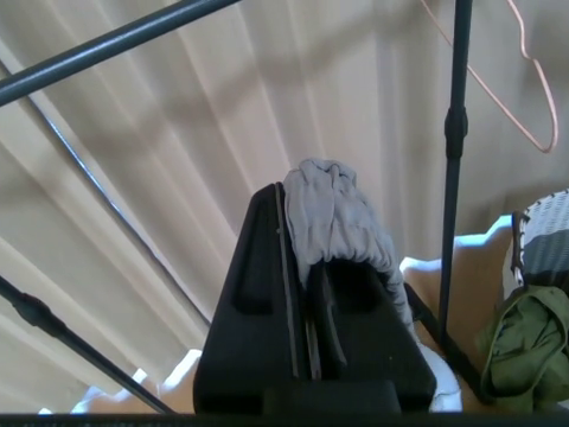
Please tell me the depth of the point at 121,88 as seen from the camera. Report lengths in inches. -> around 25.8 in
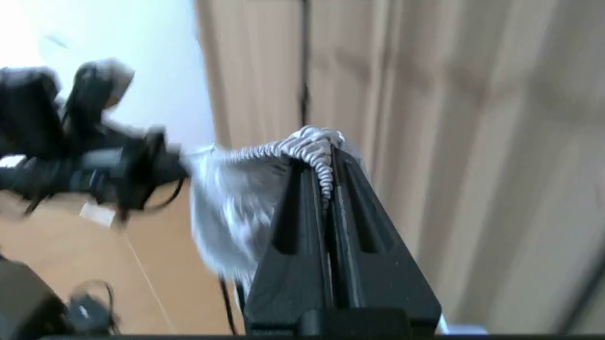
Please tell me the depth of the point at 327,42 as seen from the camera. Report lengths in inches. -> around 38.4 in
